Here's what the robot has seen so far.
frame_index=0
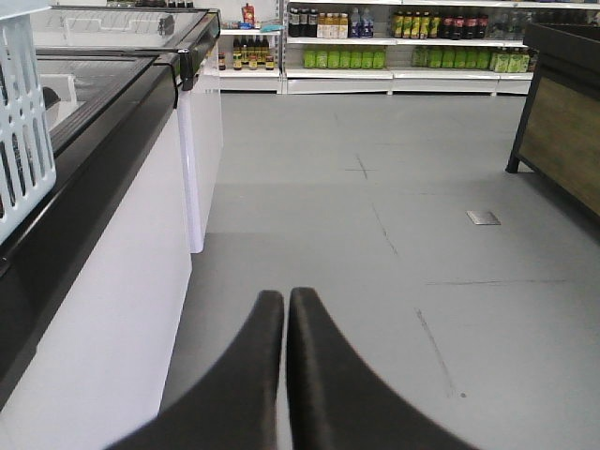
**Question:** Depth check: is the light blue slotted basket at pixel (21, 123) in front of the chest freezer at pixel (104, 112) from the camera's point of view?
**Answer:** yes

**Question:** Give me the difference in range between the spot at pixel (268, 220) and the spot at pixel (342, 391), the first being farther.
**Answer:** 76.1 inches

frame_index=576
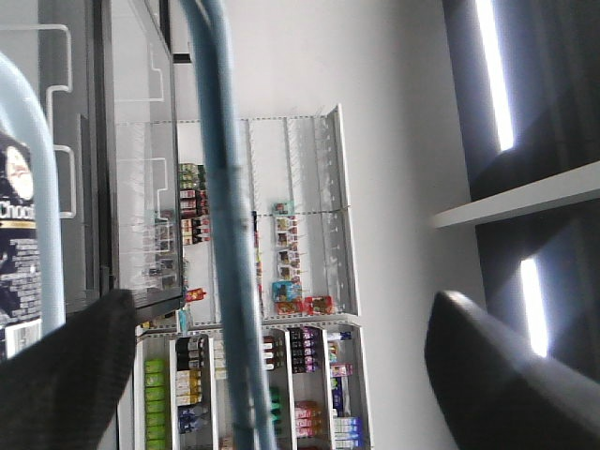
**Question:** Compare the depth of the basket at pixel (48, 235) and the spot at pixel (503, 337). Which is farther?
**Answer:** the basket at pixel (48, 235)

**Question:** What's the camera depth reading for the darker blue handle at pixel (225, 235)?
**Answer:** 4.1 inches

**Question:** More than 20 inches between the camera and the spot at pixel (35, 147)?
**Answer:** no

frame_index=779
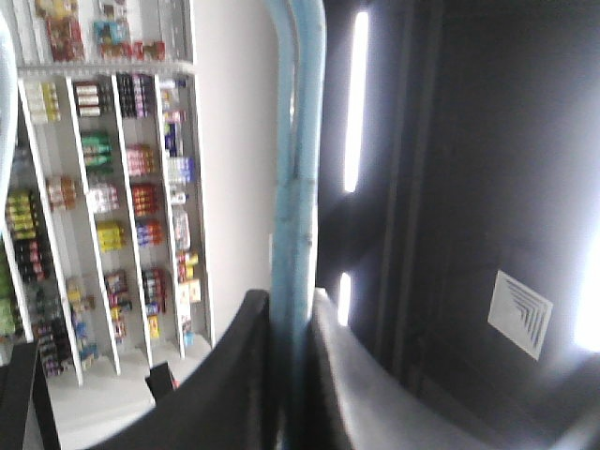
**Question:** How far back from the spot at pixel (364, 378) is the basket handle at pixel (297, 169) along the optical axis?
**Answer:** 1.3 inches

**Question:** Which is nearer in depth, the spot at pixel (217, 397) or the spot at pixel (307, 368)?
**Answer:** the spot at pixel (217, 397)

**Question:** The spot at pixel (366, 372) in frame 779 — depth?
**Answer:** 3.2 inches

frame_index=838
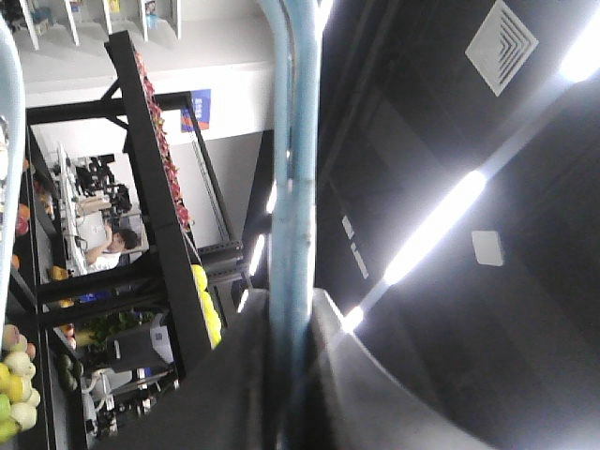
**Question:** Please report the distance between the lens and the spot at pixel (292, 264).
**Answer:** 4.3 inches

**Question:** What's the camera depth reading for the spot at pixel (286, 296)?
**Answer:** 4.3 inches

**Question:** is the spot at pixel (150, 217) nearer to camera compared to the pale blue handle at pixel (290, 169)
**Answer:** no

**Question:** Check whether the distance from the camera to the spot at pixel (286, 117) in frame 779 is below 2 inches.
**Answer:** no

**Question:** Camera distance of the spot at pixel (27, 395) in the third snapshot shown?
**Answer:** 72.9 inches

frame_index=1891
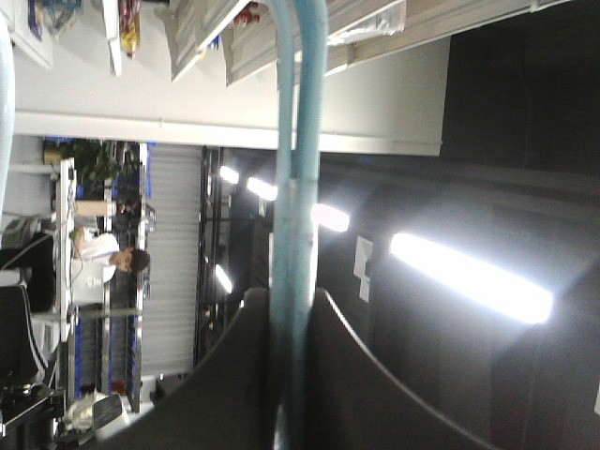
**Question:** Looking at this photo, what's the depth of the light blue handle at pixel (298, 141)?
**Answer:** 3.8 inches

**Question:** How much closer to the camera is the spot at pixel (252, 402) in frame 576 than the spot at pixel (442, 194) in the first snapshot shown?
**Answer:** 85.6 inches

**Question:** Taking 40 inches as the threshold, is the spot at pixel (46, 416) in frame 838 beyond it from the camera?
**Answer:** yes

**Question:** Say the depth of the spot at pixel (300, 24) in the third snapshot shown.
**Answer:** 3.8 inches

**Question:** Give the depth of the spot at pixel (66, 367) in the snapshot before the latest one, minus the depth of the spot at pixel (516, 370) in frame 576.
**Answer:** 84.0 inches

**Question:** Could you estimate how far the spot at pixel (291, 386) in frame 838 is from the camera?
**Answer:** 3.7 inches

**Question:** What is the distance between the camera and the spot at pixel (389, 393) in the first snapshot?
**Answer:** 3.0 inches

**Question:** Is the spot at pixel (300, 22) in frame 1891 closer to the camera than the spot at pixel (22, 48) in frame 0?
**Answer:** yes

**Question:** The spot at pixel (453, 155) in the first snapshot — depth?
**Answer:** 107.8 inches

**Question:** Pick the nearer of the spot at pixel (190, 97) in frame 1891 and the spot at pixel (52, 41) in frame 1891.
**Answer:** the spot at pixel (52, 41) in frame 1891

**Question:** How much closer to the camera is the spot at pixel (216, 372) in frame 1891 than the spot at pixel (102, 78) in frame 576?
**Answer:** 31.1 inches

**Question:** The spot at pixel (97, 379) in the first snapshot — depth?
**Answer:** 19.5 inches

